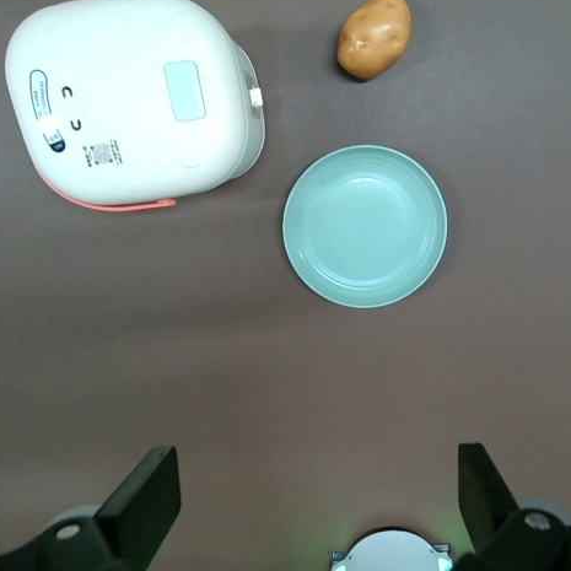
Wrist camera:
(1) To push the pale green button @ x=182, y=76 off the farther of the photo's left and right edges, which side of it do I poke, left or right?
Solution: left
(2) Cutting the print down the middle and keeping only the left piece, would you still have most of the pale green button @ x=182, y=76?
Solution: yes
